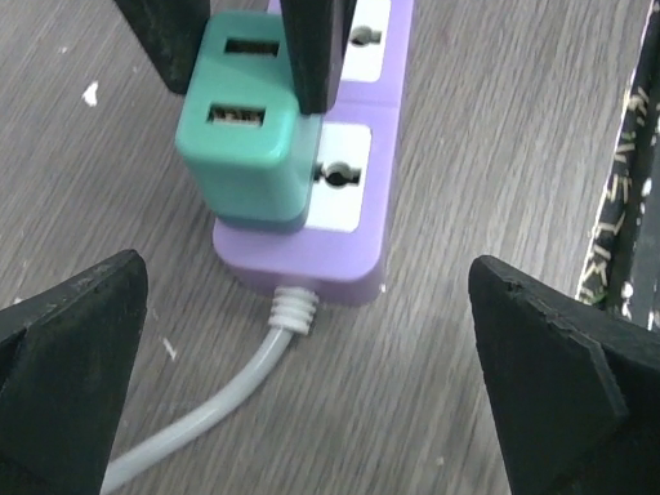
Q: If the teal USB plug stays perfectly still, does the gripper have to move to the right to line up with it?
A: No.
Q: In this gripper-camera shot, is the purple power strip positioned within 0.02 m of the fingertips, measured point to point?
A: Yes.
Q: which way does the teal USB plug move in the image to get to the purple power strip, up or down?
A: down
